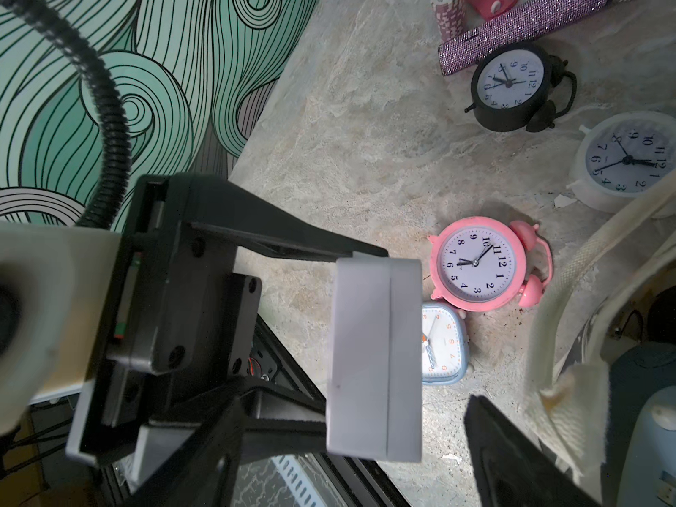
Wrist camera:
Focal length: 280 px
Operator: depth from camera for the white round clock at [629, 162]
Robot: 271 mm
Operator: I need to know: is the spot at [168, 263] nearer the camera than the light blue square clock at [443, 342] is? Write 1 for yes and 0 for no.
Robot: 1
Operator: Distance, the pink twin-bell alarm clock at [480, 263] to the black twin-bell clock at [507, 85]?
Robot: 206 mm
Operator: hey which is further back, the spot at [220, 138] or the pink twin-bell alarm clock at [480, 263]
Robot: the spot at [220, 138]
